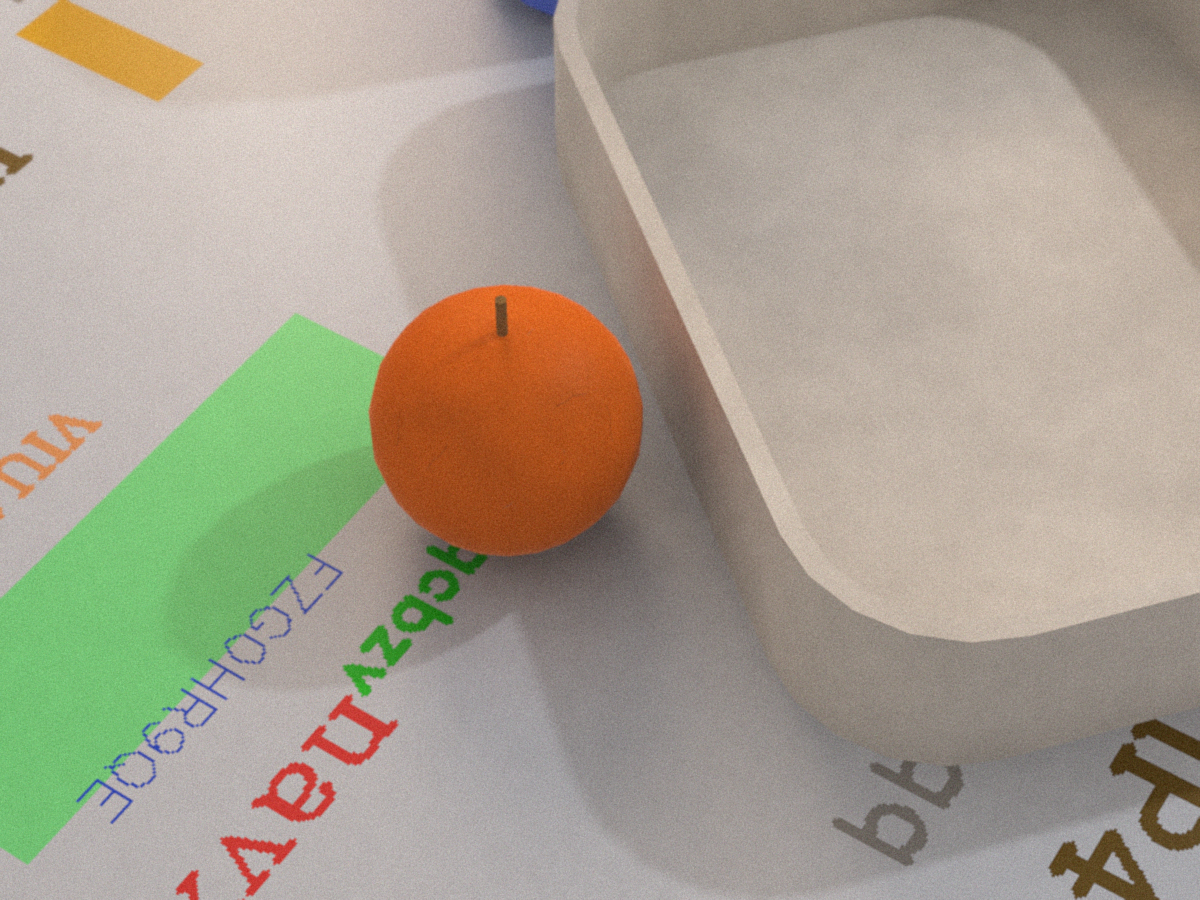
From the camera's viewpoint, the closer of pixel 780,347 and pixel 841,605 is pixel 841,605.
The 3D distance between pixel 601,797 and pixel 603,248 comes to 15.5 cm.
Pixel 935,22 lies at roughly 64.7 cm from the camera.
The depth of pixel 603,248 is 57.7 cm.
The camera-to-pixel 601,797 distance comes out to 48.4 cm.
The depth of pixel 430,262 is 58.8 cm.
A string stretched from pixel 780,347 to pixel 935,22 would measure 13.5 cm.
